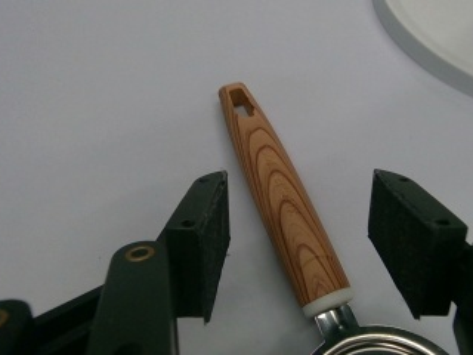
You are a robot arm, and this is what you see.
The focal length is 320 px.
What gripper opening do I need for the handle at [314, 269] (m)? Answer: Around 0.020 m
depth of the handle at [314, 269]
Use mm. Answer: Around 115 mm
